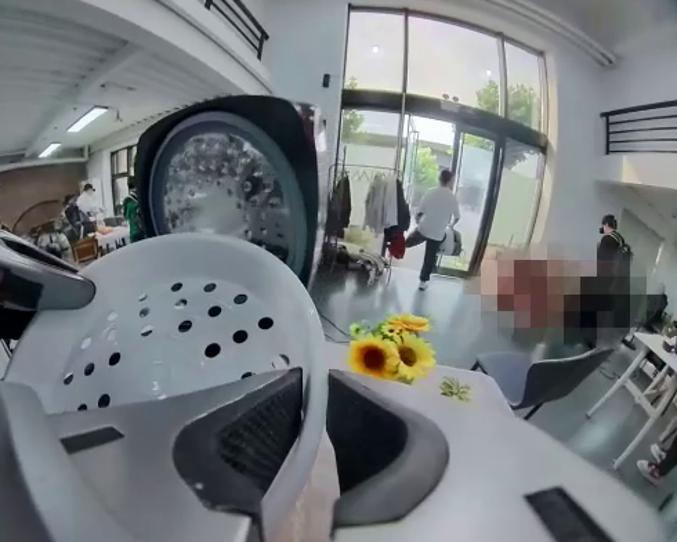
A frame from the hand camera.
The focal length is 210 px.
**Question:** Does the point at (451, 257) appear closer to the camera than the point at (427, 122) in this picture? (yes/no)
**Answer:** no

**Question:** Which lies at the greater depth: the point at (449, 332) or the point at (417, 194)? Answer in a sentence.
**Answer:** The more distant is the point at (417, 194).

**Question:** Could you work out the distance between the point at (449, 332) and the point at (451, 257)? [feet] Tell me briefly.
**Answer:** Approximately 5.8 feet.

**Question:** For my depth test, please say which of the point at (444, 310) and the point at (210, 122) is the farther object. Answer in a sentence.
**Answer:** That's the point at (444, 310).

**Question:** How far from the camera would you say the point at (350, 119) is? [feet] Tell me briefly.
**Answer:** 8.9 feet from the camera.

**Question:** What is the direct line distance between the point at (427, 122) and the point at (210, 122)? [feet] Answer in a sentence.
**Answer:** The distance is about 11.6 feet.

